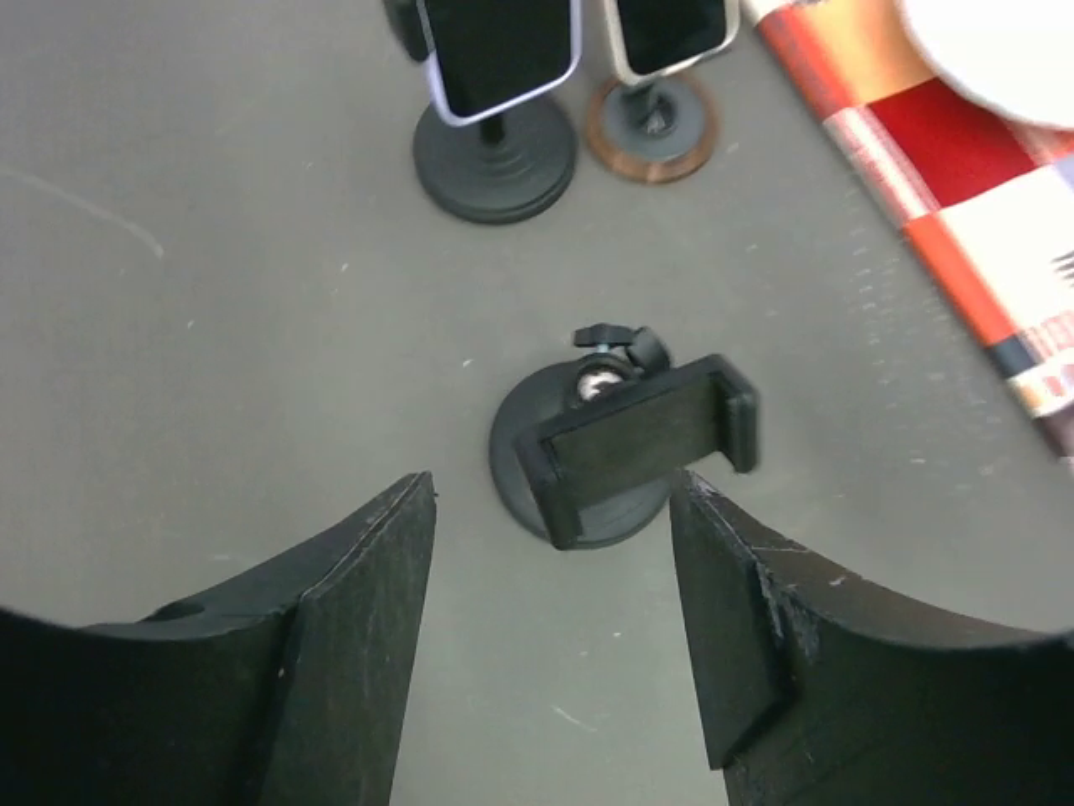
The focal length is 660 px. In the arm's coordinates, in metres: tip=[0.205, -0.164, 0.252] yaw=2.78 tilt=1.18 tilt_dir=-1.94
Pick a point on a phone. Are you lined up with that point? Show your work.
Phone: pixel (497, 51)
Going straight down, the gripper lands at: (550, 516)
Gap right in the picture: about -0.025 m
Gap up in the picture: about 0.218 m
Picture right, in the arm's axes = (cos(yaw), sin(yaw)) = (cos(2.78), sin(2.78)) = (-0.935, 0.354)
Picture up, in the arm's axes = (-sin(yaw), cos(yaw)) = (-0.354, -0.935)
Move = gap right * picture right + gap up * picture up = -0.025 * (-0.935, 0.354) + 0.218 * (-0.354, -0.935) = (-0.054, -0.213) m
Goal = tip + move = (0.205, -0.164) + (-0.054, -0.213) = (0.151, -0.377) m
Distance to move = sqrt((-0.054)^2 + (-0.213)^2) = 0.220 m
Lined up (within 0.02 m)? 0.220 >= 0.02, so no
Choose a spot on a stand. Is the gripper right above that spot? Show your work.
Stand: pixel (500, 168)
Going straight down, the gripper lands at: (550, 516)
Gap right in the picture: about -0.034 m
Gap up in the picture: about 0.250 m
Picture right, in the arm's axes = (cos(yaw), sin(yaw)) = (cos(2.78), sin(2.78)) = (-0.935, 0.354)
Picture up, in the arm's axes = (-sin(yaw), cos(yaw)) = (-0.354, -0.935)
Move = gap right * picture right + gap up * picture up = -0.034 * (-0.935, 0.354) + 0.250 * (-0.354, -0.935) = (-0.057, -0.246) m
Goal = tip + move = (0.205, -0.164) + (-0.057, -0.246) = (0.148, -0.410) m
Distance to move = sqrt((-0.057)^2 + (-0.246)^2) = 0.253 m
Lined up (within 0.02 m)? 0.253 >= 0.02, so no
